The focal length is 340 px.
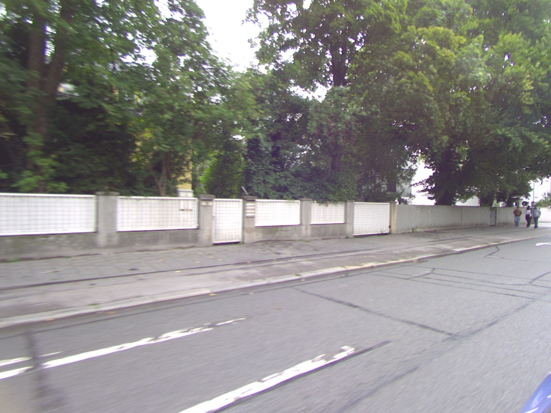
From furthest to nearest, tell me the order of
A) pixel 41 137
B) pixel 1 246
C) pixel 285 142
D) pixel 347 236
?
1. pixel 347 236
2. pixel 285 142
3. pixel 41 137
4. pixel 1 246

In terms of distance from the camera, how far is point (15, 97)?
748 cm

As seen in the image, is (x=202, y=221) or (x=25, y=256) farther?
(x=202, y=221)

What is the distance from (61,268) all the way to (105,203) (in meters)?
2.26

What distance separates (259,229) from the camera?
1187 centimetres

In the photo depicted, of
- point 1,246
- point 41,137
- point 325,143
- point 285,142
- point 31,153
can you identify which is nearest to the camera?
point 1,246

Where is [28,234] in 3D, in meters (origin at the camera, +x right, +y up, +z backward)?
(-5.65, -0.62, -8.05)

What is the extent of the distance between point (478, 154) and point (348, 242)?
452 inches

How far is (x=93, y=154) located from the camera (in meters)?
9.02

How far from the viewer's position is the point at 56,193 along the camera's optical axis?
8.33 meters

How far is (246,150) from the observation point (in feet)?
40.5

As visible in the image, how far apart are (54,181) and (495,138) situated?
18.5m

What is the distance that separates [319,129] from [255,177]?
281 cm

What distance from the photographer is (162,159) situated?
1102 cm

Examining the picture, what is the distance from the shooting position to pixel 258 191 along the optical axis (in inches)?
491

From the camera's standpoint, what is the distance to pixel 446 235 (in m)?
16.8

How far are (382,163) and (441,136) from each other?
12.6 ft

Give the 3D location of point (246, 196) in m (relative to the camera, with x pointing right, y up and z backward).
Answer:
(-0.95, 0.33, -11.51)

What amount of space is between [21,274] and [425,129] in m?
18.0

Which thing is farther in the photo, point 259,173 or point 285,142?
point 285,142

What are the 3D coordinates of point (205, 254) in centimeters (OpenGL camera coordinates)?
(-186, -123, -924)

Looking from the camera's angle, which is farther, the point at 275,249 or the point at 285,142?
the point at 285,142

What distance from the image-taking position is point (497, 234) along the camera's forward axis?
18.5 meters
